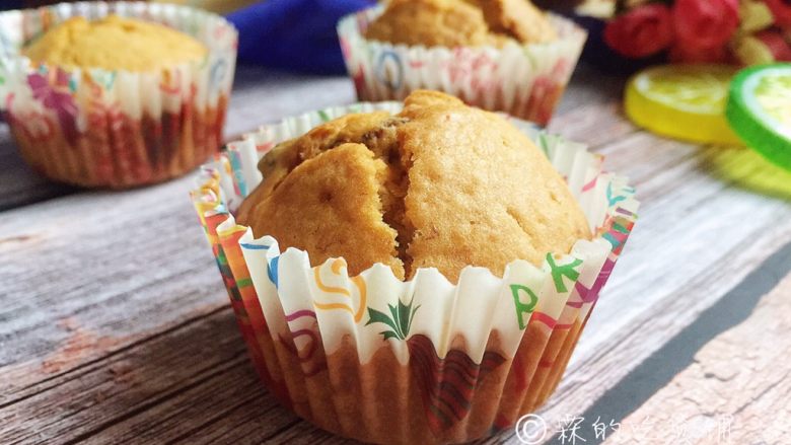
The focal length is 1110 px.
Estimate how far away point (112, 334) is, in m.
0.25
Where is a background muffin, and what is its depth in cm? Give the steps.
Pixel: (110, 45)
Edge pixels: (26, 45), (205, 47)
Apparent size = √((205 - 26)² + (47 - 45)²) = 179 px
True size ≈ 4.8 cm
Distance from the camera = focal length · true size / apparent size = 1110 · 4.8 / 179 = 29.8 cm
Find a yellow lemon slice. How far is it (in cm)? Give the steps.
Pixel: (682, 101)
Edge pixels: (626, 92), (724, 108)
Apparent size = √((724 - 626)² + (108 - 92)²) = 99 px
True size ≈ 3.1 cm
Distance from the camera = focal length · true size / apparent size = 1110 · 3.1 / 99 = 34.8 cm
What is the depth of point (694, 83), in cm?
35.2
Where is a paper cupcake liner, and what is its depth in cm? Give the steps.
Pixel: (465, 69)
Edge pixels: (344, 57), (569, 77)
Apparent size = √((569 - 344)² + (77 - 57)²) = 226 px
True size ≈ 6.4 cm
Distance from the camera = focal length · true size / apparent size = 1110 · 6.4 / 226 = 31.4 cm
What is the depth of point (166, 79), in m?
0.29
